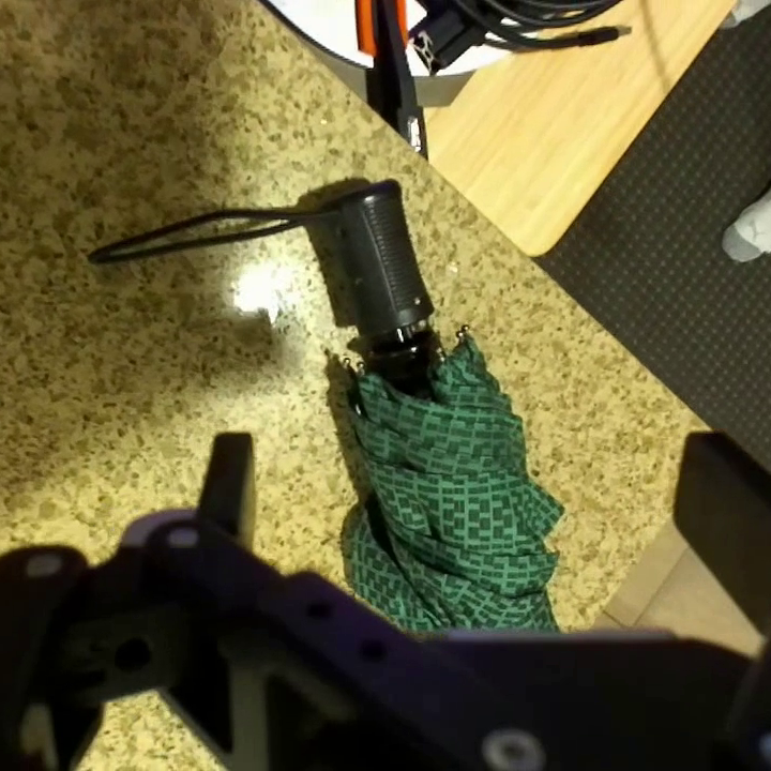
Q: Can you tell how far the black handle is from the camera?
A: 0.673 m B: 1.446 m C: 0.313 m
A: C
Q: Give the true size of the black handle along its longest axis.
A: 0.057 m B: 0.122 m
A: A
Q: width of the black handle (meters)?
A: 0.030 m
